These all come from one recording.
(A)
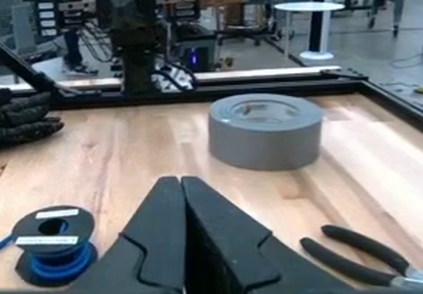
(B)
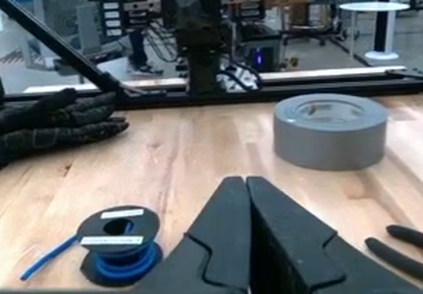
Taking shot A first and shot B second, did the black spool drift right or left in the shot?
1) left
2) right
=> 2
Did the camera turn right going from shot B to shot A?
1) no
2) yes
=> 2
